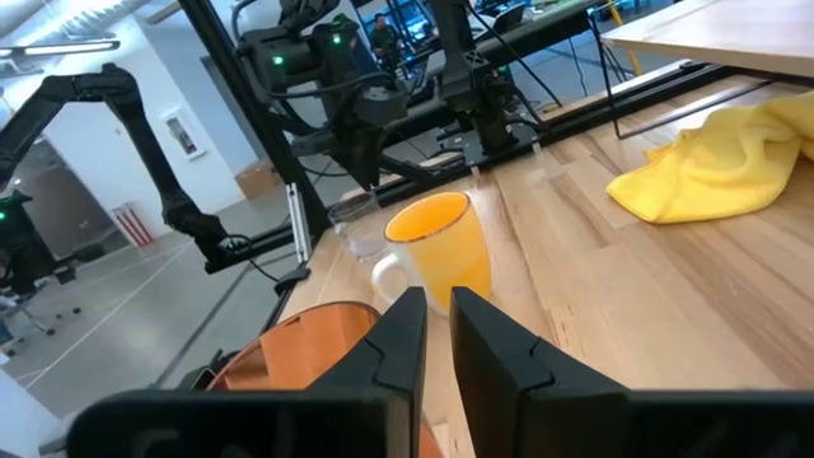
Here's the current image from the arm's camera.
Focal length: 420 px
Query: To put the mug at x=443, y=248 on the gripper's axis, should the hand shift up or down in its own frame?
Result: down
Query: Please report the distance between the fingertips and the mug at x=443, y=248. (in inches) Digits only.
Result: 9.7
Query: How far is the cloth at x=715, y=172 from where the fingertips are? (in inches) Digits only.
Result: 16.6
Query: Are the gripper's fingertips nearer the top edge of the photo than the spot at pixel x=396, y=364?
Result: yes
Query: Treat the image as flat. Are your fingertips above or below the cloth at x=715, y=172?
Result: below
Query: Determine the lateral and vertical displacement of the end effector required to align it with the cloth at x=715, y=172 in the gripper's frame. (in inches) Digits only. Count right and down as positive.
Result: 11.6, 1.2
